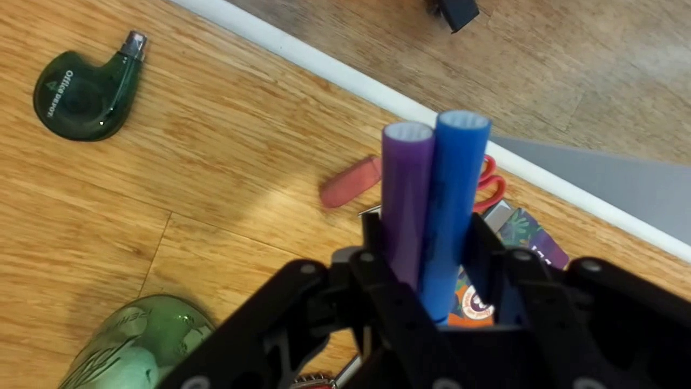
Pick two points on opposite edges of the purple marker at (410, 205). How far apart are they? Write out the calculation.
Real size ≈ 1.6 cm
Endpoints: (381, 203), (426, 207)
Size in the image = sqrt((426 - 381)^2 + (207 - 203)^2) = 45 px
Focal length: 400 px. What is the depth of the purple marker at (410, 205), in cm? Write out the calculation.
Depth = focal length * real size / size in the image = 400 * 1.6 / 45 = 14.2 cm
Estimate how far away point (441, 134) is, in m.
0.132
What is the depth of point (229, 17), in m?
0.283
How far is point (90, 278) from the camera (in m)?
0.294
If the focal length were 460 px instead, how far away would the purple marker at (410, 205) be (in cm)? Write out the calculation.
Depth = focal length * real size / size in the image = 460 * 1.6 / 45 = 16.4 cm
